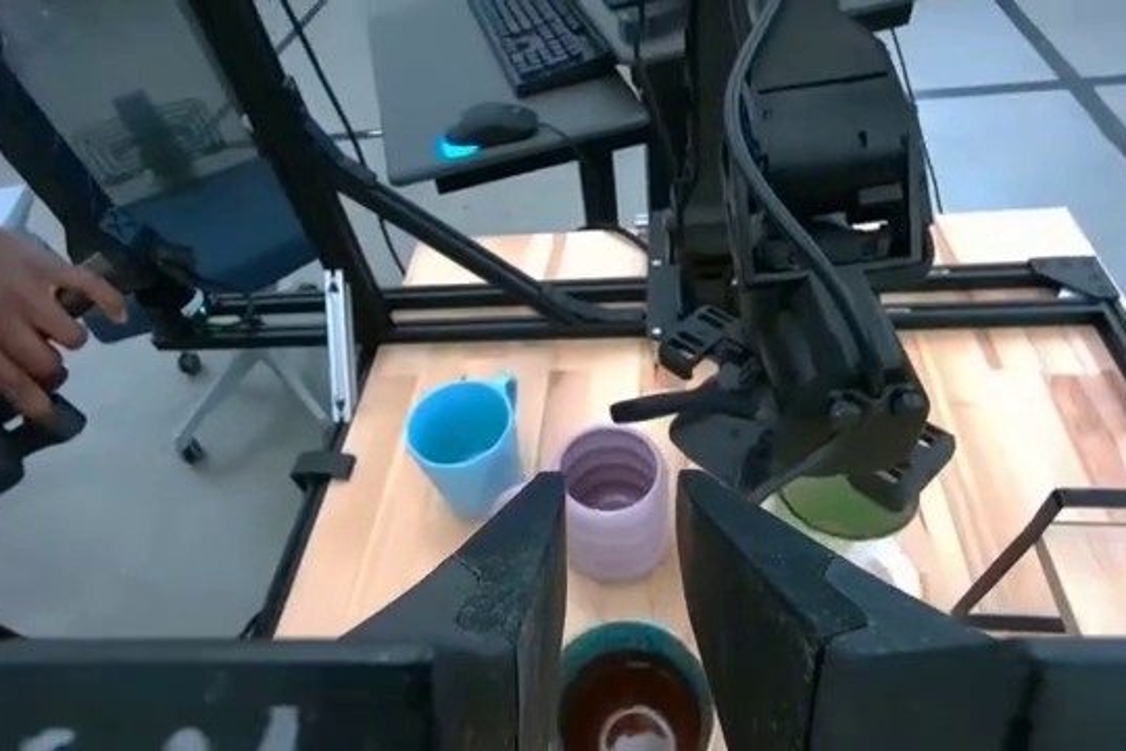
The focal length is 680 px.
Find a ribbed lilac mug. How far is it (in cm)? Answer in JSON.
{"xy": [614, 466], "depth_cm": 52.2}
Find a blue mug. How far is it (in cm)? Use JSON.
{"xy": [466, 416], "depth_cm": 58.4}
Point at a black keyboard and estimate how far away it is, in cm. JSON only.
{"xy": [553, 53], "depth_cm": 99.3}
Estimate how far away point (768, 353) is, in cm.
29.6
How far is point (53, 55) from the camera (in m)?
1.432
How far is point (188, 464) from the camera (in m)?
1.769
